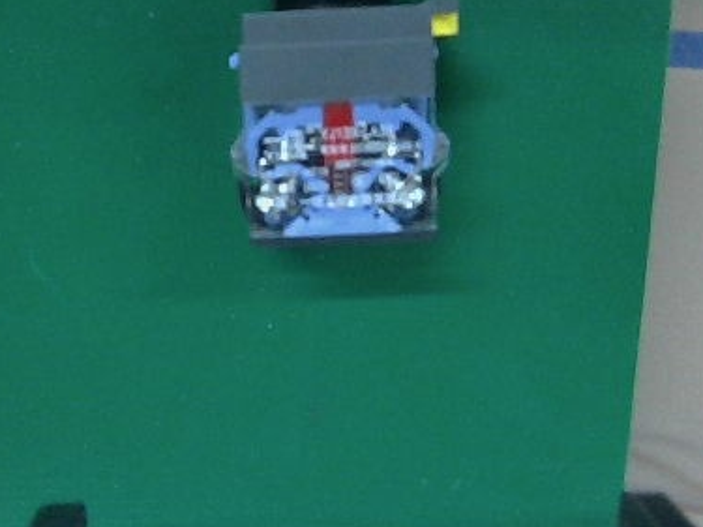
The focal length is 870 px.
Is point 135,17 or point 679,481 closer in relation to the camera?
point 135,17

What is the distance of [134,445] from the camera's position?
178 mm

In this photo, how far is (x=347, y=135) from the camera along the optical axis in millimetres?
150

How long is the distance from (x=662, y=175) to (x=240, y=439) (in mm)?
144

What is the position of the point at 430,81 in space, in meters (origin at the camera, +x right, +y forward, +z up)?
(0.013, 0.148, 0.031)

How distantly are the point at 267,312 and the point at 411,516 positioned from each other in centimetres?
5.3

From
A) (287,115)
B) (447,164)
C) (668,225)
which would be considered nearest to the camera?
(287,115)

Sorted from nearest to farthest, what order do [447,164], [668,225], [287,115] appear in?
[287,115] → [447,164] → [668,225]

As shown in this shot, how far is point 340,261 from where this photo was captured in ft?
0.571

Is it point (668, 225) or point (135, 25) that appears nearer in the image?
point (135, 25)

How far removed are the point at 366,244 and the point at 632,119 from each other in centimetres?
5.7

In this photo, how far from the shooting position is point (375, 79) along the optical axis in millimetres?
147

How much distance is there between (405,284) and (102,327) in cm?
6.1

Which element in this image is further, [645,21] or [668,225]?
[668,225]

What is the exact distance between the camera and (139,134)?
165 millimetres

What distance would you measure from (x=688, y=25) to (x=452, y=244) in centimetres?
11.6

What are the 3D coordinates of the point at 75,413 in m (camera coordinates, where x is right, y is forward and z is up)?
(-0.056, 0.175, -0.030)

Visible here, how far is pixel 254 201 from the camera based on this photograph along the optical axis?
0.501 ft

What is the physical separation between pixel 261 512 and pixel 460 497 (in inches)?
1.62

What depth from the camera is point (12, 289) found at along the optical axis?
0.168 metres

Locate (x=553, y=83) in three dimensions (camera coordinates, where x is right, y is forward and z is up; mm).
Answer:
(39, 171, 35)

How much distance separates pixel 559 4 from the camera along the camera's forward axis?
168 millimetres

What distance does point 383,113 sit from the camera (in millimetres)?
149
